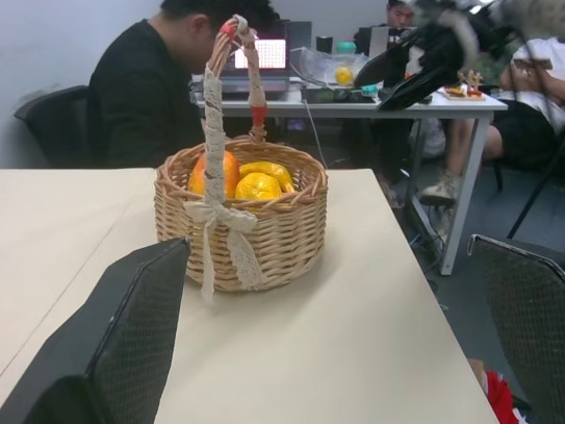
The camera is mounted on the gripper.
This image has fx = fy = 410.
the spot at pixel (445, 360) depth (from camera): 13.5 inches
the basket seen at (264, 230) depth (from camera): 14.9 inches
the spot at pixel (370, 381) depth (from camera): 12.6 inches
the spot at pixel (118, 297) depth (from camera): 2.7 inches
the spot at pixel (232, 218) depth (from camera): 13.5 inches
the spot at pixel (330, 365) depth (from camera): 13.1 inches
